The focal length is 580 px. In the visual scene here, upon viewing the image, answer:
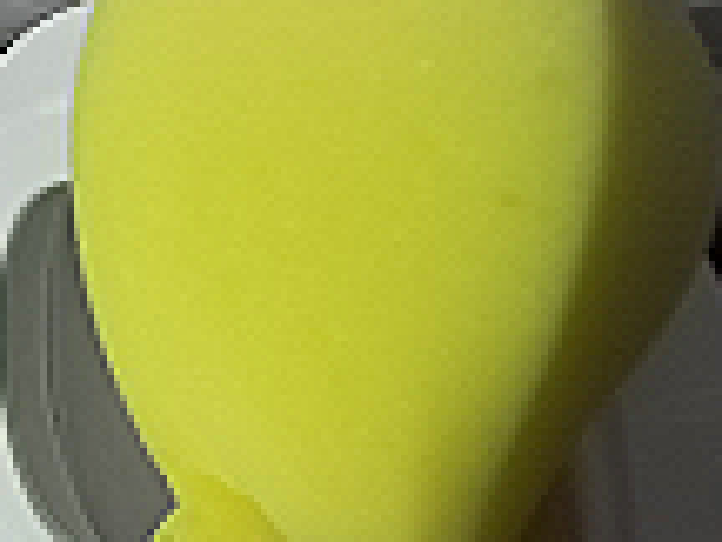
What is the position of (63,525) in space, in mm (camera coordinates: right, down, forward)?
(-193, 166, 351)

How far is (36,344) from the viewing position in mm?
387

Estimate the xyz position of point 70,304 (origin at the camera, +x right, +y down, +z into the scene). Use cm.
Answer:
(-21.6, 2.5, 40.6)

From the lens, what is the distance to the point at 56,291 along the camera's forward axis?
0.399m

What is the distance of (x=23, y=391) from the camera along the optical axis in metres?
0.378

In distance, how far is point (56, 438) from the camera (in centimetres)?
39.2

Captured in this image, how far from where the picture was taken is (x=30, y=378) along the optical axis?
1.256 ft

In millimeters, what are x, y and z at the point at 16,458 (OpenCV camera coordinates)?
(-230, 126, 357)

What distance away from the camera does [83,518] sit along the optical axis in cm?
36.7

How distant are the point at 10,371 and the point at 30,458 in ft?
0.202

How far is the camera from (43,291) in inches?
15.30

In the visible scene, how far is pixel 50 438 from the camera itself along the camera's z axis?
1.272ft

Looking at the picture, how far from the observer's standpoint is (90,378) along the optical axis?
1.359ft
